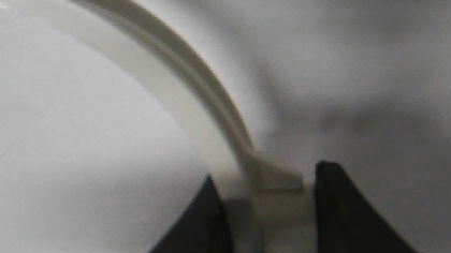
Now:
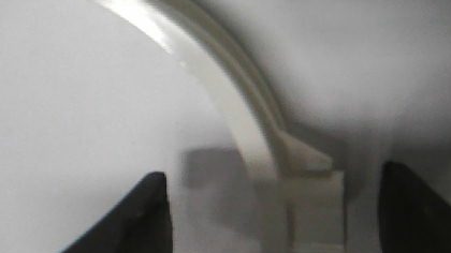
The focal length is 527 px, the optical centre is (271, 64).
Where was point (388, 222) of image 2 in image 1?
on the gripper
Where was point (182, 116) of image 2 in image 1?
[5, 151]
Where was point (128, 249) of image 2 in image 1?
on the gripper
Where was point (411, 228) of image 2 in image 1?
on the gripper
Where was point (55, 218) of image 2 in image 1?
out of view
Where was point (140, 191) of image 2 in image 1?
on the gripper
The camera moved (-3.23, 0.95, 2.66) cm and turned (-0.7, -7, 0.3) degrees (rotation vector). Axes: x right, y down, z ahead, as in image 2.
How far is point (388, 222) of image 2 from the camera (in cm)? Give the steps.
Same point in image 1: it moves with the camera, so can't triangulate
Depth: about 10.8 cm
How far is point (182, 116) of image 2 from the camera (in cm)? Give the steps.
Same point in image 1: (5, 151)
Lens distortion: small
With the camera's turn undone = (5, 151) rotated by (0.7, 7, -0.3) degrees = (82, 141)
Parallax in x = 82 - 182 = -100 px
Pixels from centre = 82 - 271 = -189 px
Depth = (focal length * move right - pixels from centre * move ahead) / parallax = (527 * (-3.23) - (-189) * 2.66) / (-100) = (-1702.21 - (-502.74)) / (-100) = -1199.47 / (-100) = 12.0 cm
